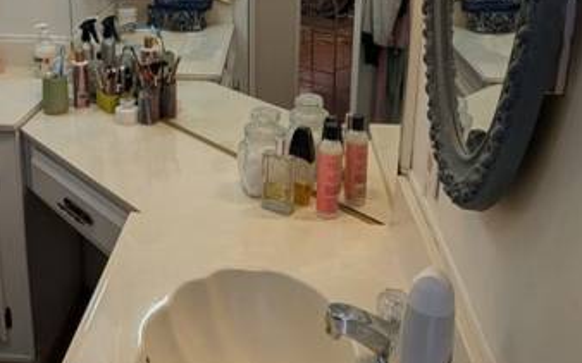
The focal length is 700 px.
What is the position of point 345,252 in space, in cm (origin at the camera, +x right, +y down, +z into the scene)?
(9, 12, 132)

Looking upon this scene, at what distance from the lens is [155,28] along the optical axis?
201 cm

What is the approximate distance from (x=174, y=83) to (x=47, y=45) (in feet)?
1.57

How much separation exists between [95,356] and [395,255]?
0.56m

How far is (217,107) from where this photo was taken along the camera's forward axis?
1.95 metres

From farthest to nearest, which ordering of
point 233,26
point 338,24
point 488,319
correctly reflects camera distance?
point 233,26 > point 338,24 > point 488,319

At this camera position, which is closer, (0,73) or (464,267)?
(464,267)

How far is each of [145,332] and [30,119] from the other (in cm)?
107

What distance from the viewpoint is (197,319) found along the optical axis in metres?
1.20

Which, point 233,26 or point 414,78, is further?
point 233,26

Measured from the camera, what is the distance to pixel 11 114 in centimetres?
190

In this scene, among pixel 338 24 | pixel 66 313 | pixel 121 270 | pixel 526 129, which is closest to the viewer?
pixel 526 129

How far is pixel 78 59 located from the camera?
2.02m

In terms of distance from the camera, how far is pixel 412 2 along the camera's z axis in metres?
1.26

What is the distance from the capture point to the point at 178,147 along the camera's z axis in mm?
1781

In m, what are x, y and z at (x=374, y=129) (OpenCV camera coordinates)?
(0.18, -0.12, 1.59)

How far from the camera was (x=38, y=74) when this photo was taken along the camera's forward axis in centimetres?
218

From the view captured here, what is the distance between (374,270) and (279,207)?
0.27 m

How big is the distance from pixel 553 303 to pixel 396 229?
66 cm

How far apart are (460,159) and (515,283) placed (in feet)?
0.47

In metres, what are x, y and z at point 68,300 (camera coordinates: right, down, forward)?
(-0.79, 0.41, 2.44)

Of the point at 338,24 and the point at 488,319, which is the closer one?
the point at 488,319

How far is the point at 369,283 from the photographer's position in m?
1.23
